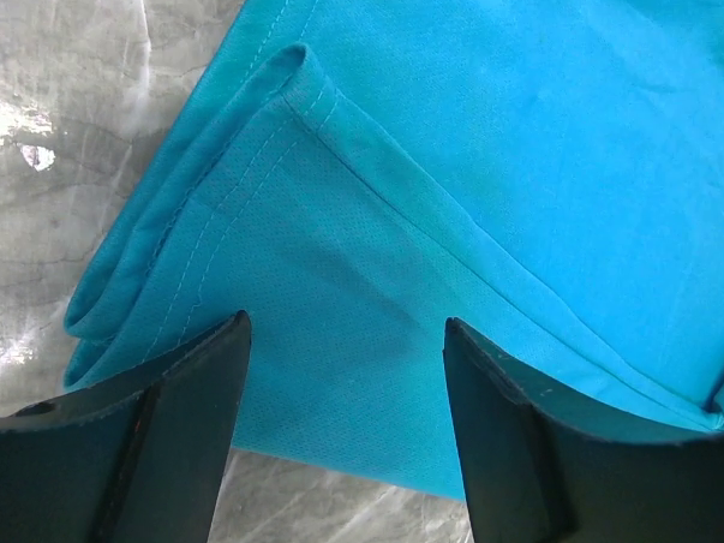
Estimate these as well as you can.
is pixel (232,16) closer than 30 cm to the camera yes
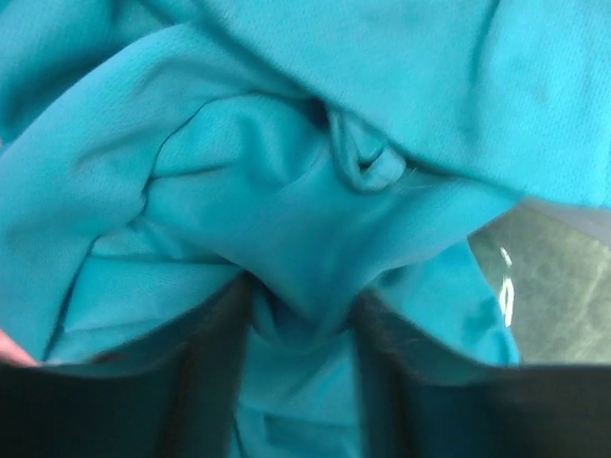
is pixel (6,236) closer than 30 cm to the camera yes
